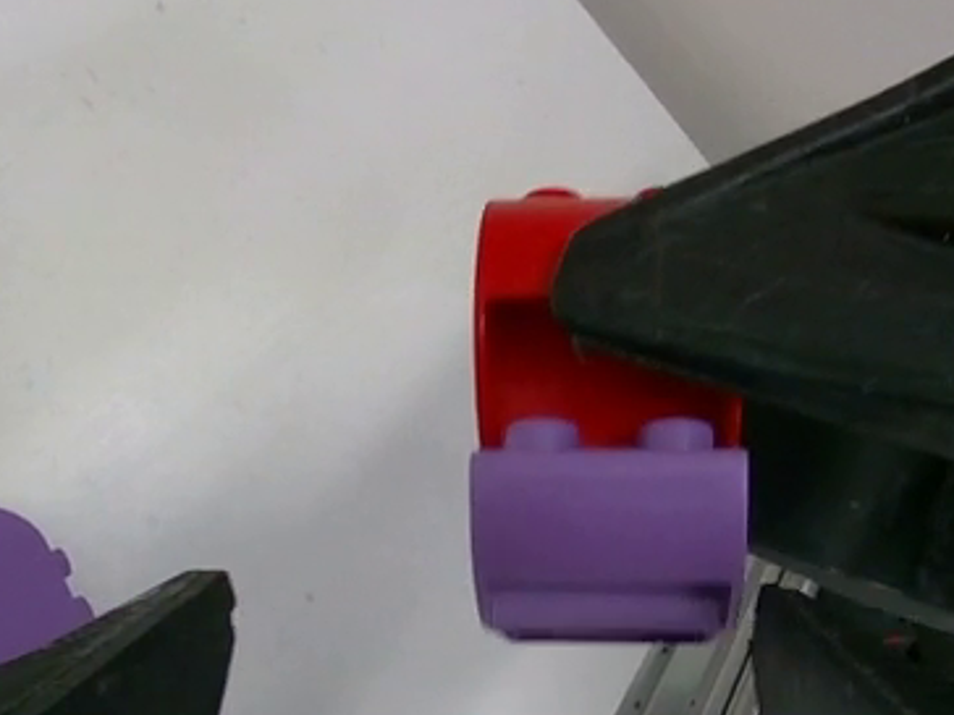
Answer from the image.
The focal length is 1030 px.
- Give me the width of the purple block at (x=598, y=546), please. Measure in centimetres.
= 3.0
